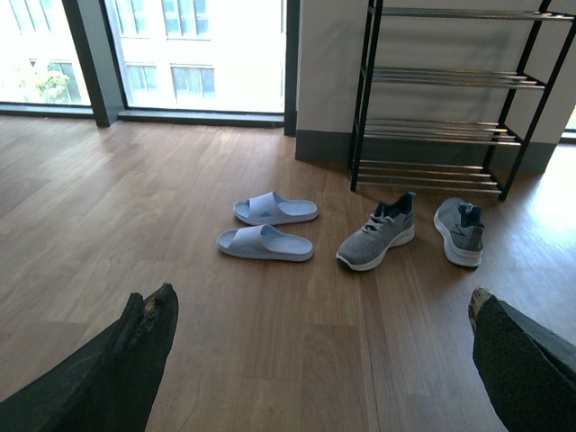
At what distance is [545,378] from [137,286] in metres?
0.828

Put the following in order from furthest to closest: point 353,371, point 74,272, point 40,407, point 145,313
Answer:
point 74,272 → point 353,371 → point 145,313 → point 40,407

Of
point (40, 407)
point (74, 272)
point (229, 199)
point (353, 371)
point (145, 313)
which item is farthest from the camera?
point (229, 199)

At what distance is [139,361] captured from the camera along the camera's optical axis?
7.9 cm

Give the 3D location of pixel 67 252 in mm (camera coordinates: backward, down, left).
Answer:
(-899, 79, 554)

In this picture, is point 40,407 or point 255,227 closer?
point 40,407

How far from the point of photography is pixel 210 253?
2.971 feet

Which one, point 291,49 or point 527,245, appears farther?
point 291,49

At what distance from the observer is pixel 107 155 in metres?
1.415

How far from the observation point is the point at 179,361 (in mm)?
649

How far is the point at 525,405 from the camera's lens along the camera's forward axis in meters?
0.077

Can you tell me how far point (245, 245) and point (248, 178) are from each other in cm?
42.0

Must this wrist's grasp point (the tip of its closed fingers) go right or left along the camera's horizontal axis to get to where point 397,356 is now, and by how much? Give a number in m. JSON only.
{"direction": "right", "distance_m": 0.195}

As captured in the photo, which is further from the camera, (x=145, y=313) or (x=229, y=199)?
(x=229, y=199)

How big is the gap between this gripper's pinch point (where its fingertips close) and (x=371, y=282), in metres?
0.761

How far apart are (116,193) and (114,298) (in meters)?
0.506

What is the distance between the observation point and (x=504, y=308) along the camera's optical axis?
87 millimetres

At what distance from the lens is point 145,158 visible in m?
1.395

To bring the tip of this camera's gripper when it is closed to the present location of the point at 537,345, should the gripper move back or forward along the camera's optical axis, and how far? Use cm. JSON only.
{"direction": "back", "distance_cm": 2.7}

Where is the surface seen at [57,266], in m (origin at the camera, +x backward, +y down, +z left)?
(-0.852, 0.109, 0.552)

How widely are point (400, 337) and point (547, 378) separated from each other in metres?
0.683

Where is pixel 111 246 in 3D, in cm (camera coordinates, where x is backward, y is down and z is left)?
(-92.1, 6.4, 45.5)

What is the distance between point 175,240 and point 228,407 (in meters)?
0.486

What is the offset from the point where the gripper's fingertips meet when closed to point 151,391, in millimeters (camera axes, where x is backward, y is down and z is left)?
(16, 20, 42)

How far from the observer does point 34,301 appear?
760 mm

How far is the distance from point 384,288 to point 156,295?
0.778m

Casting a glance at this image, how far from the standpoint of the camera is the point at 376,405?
0.587 m
